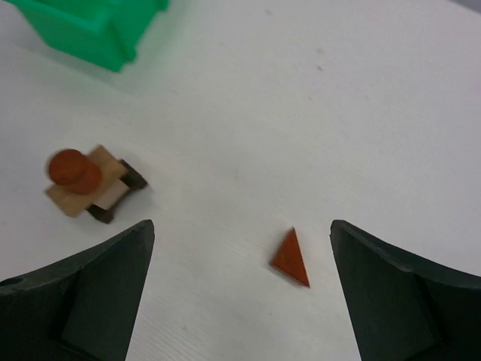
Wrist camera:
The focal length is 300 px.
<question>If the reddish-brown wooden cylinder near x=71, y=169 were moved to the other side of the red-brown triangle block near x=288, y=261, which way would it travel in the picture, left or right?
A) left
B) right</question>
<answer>B</answer>
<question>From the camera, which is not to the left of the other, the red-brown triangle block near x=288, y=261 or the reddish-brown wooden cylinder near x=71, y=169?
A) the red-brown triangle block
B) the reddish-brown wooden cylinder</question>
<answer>A</answer>
